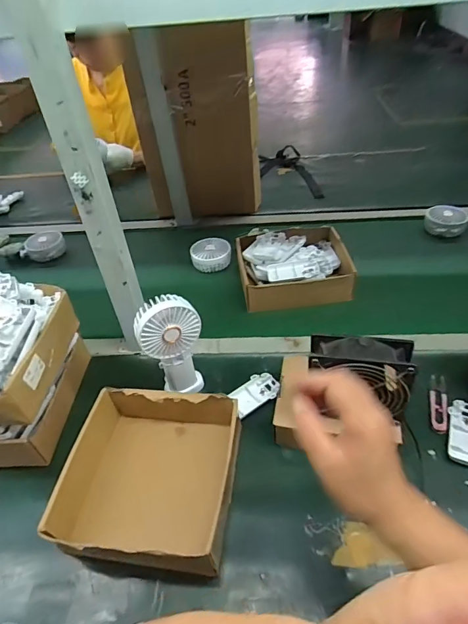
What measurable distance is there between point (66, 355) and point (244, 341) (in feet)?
0.970

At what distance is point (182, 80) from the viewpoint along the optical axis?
0.850m

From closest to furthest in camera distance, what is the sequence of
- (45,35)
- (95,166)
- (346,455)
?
(346,455) → (45,35) → (95,166)

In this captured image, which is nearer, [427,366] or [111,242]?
[111,242]

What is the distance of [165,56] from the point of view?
0.813 meters

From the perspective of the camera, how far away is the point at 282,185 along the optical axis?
48.69 inches

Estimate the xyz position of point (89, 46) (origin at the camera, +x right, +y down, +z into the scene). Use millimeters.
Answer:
(-429, -785, 1182)

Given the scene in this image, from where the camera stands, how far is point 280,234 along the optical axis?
855 millimetres

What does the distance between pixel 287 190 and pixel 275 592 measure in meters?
1.035

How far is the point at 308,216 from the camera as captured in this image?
105.4cm

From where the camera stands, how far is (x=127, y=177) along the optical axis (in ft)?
4.715

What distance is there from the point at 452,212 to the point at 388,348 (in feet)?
2.072

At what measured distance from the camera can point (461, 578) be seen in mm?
108

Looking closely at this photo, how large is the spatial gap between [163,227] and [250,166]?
31.0 centimetres

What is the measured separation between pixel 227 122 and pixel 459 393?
0.730 metres

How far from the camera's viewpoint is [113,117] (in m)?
1.385

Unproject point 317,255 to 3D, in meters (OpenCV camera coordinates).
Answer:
(0.166, -0.113, 0.797)

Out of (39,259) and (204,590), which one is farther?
(39,259)

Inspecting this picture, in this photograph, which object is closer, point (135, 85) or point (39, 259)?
point (135, 85)

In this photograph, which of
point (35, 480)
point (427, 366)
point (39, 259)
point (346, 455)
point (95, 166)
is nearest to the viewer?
point (346, 455)

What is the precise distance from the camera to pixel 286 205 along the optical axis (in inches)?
47.53

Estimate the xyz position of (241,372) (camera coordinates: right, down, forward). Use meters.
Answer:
(0.013, 0.102, 0.678)

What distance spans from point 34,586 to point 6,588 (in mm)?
33
